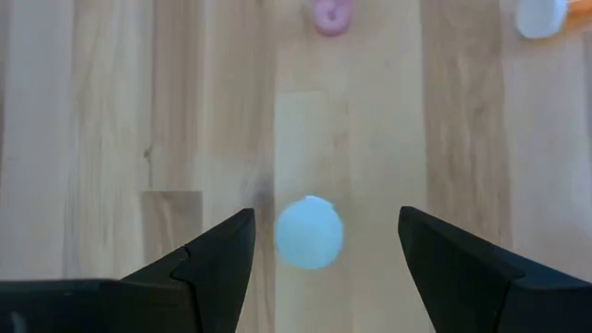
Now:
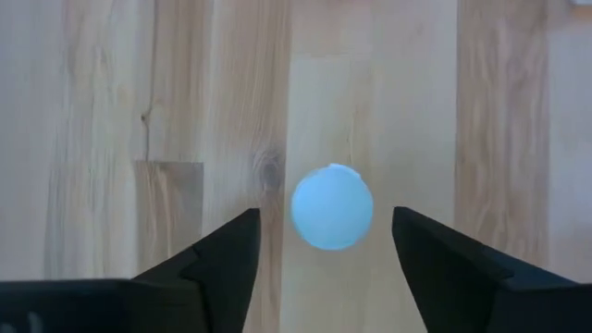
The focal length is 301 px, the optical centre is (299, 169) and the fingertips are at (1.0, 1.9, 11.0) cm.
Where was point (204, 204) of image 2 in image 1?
[203, 227]
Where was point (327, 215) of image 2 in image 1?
[305, 241]
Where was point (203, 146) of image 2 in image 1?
[200, 177]
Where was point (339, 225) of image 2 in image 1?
[315, 249]
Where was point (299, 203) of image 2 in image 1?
[281, 231]
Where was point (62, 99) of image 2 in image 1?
[73, 141]
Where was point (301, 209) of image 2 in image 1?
[283, 236]
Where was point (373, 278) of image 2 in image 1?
[356, 291]
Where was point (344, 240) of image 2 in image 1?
[323, 261]
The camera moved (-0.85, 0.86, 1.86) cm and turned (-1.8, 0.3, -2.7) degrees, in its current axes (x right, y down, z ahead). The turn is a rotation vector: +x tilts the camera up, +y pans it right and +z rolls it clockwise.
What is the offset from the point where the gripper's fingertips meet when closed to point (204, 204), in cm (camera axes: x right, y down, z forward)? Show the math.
Same point in image 1: (203, 227)
Lens distortion: small
Corrected for the turn = (203, 227) rotated by (1.8, -0.3, 2.7) degrees = (199, 213)
Shift in y = 213 - 204 = 9 px, too small to triangulate
Estimated depth ≈ 16.0 cm
Right of the camera = (x - centre x) · depth / focal length = (204 - 299) · 16.0 / 301 = -5.0 cm
Down from the camera = (y - centre y) · depth / focal length = (204 - 169) · 16.0 / 301 = 1.9 cm
Offset = (right, down, depth) - fingertips = (-5.0, 1.9, 16.0) - (1.0, 1.9, 11.0) = (-6.0, 0.0, 5.0) cm
Between the fingers? no
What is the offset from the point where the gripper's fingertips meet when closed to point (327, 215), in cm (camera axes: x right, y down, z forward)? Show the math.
Same point in image 1: (305, 241)
Lens distortion: small
Corrected for the turn = (305, 241) rotated by (1.8, -0.3, 2.7) degrees = (300, 231)
Shift in x = 300 - 327 = -27 px
Pixels from centre = 300 - 299 = 1 px
Depth = (focal length · move right - pixels from centre · move ahead) / shift = (301 · (-0.85) - 1 · 1.86) / (-27) = (-255.85 - 1.86) / (-27) = -257.71 / (-27) = 9.5 cm
Right of the camera = (x - centre x) · depth / focal length = (327 - 299) · 9.5 / 301 = 0.9 cm
Down from the camera = (y - centre y) · depth / focal length = (215 - 169) · 9.5 / 301 = 1.5 cm
Offset = (right, down, depth) - fingertips = (0.9, 1.5, 9.5) - (1.0, 1.9, 11.0) = (-0.1, -0.4, -1.5) cm
Between the fingers? yes
